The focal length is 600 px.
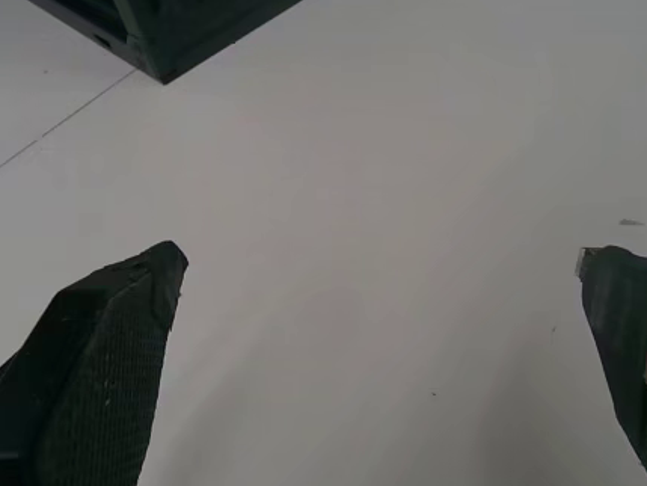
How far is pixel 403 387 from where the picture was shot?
15.5 cm

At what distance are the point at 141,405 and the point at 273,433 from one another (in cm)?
7.3

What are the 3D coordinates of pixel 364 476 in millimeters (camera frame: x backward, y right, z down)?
(-142, 10, 55)

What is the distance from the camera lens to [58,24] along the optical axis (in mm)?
324

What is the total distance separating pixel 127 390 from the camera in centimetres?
8.0

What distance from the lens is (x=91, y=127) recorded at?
0.855 feet

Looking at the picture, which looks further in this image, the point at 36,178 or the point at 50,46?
the point at 50,46

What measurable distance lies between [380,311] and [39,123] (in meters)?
0.190

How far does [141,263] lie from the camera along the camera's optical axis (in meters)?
0.093

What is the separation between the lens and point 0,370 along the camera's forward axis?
0.069m

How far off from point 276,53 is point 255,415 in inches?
7.14

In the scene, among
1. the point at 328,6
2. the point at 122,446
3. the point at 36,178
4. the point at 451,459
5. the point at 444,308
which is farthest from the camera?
the point at 328,6

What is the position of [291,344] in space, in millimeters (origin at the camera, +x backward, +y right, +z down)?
(-170, -9, 29)

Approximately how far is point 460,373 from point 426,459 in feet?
0.077

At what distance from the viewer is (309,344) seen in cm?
16.9

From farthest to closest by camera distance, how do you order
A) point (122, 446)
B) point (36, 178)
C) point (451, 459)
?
point (36, 178), point (451, 459), point (122, 446)

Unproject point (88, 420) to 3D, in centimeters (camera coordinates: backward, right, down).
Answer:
(-6.8, -2.6, 2.0)

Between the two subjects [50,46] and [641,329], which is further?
[50,46]

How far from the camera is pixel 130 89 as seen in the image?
0.275m

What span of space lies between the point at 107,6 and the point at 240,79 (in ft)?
0.283

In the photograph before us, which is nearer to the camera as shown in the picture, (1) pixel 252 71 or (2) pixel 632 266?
(2) pixel 632 266

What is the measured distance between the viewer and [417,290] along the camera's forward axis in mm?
175

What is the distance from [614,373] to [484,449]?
5.1 centimetres
